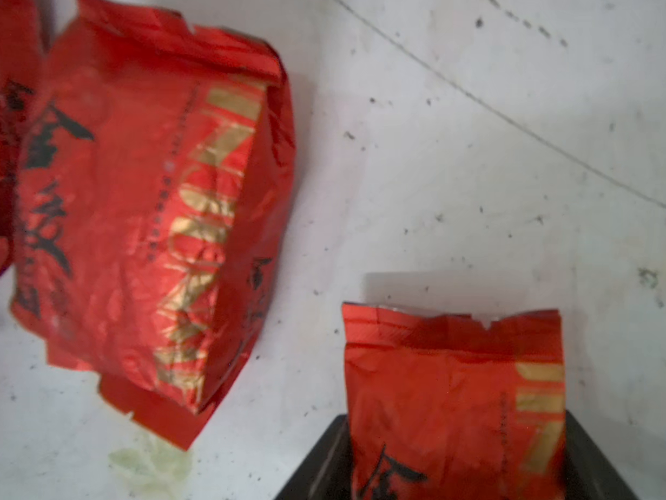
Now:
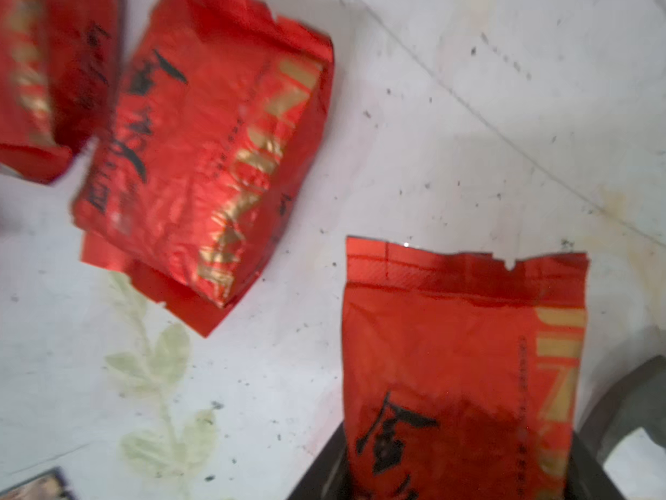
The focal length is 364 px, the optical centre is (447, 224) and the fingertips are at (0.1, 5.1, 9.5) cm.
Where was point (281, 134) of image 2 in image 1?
[227, 188]
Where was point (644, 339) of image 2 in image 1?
out of view
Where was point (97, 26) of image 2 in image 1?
[16, 83]
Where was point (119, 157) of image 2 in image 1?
[36, 251]
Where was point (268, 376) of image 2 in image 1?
[281, 469]
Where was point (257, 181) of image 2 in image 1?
[207, 255]
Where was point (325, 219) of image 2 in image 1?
[318, 277]
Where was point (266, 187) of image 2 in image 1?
[221, 260]
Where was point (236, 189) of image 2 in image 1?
[180, 270]
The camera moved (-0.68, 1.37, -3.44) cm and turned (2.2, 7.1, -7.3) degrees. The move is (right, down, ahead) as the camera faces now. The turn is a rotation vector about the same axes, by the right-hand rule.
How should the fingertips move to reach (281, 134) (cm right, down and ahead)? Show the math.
In image 1: (227, 188)
Lens distortion: small
With the camera's turn undone = (227, 188) rotated by (-2.2, -7.1, 7.3) degrees = (168, 167)
Disparity in x = 168 - 281 = -113 px
Pixels from centre = 168 - 447 = -279 px
Depth = (focal length · move right - pixels from centre · move ahead) / disparity = (364 · (-0.68) - (-279) · (-3.44)) / (-113) = (-247.52 - 959.76) / (-113) = -1207.28 / (-113) = 10.7 cm
Right of the camera = (x - centre x) · depth / focal length = (281 - 447) · 10.7 / 364 = -4.9 cm
Down from the camera = (y - centre y) · depth / focal length = (134 - 224) · 10.7 / 364 = -2.6 cm
From the fingertips = (right, down, depth) - fingertips = (-4.9, -2.6, 10.7) - (0.1, 5.1, 9.5) = (-5.0, -7.7, 1.2) cm
Between the fingers? no
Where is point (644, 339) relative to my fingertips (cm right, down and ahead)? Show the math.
In image 1: out of view, so can't triangulate
Estimated depth ≈ 12.9 cm
Right of the camera ≈ 7.0 cm
Down from the camera ≈ 3.8 cm
From the fingertips = (right, down, depth) - fingertips = (7.0, 3.8, 12.9) - (0.1, 5.1, 9.5) = (6.9, -1.3, 3.4) cm
Between the fingers? no
